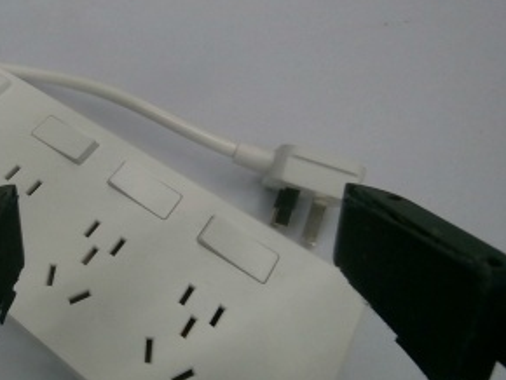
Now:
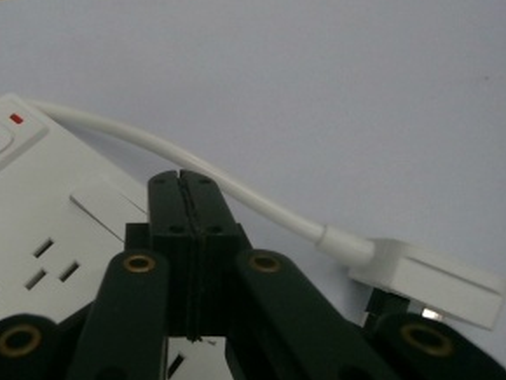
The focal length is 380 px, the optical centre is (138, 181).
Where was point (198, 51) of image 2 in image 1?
[141, 13]
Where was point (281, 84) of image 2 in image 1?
[214, 38]
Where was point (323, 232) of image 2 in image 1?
[236, 148]
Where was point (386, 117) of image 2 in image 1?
[302, 60]
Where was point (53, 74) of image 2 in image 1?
[13, 40]
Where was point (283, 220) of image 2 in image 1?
[206, 141]
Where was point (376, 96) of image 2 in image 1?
[294, 43]
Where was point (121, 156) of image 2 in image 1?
[77, 105]
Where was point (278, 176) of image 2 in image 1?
[209, 113]
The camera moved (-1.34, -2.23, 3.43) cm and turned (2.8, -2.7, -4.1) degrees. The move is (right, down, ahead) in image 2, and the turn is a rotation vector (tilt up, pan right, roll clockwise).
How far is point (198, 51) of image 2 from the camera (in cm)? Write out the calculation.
Same point in image 1: (141, 13)
Lens distortion: small
Corrected for the turn = (141, 13) rotated by (-2.8, 2.7, 4.1) degrees = (170, 36)
Disparity in x = 170 - 198 = -28 px
Pixels from centre = 170 - 138 = 32 px
Depth = (focal length * move right - pixels from centre * move ahead) / disparity = (380 * (-1.34) - 32 * 3.43) / (-28) = (-509.2 - 109.76) / (-28) = -618.96 / (-28) = 22.1 cm
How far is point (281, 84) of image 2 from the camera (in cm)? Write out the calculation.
Same point in image 1: (214, 38)
Lens distortion: small
Corrected for the turn = (214, 38) rotated by (-2.8, 2.7, 4.1) degrees = (241, 64)
Disparity in x = 241 - 281 = -40 px
Pixels from centre = 241 - 138 = 103 px
Depth = (focal length * move right - pixels from centre * move ahead) / disparity = (380 * (-1.34) - 103 * 3.43) / (-40) = (-509.2 - 353.29) / (-40) = -862.49 / (-40) = 21.6 cm
